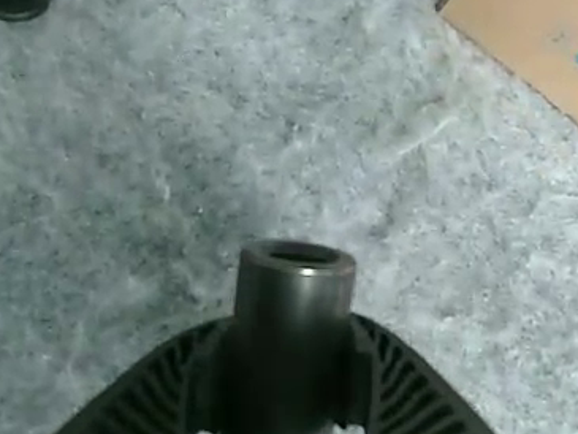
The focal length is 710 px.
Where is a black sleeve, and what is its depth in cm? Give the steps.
Location: (292, 298)
Edges: (218, 359), (352, 367)
Size in pixels = √((352 − 218)² + (367 − 359)²) = 134 px
Real size ≈ 2.2 cm
Distance = focal length × real size ÷ size in pixels = 710 × 2.2 ÷ 134 = 11.7 cm
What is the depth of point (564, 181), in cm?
24.1
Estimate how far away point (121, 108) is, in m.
0.20
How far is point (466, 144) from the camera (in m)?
0.23
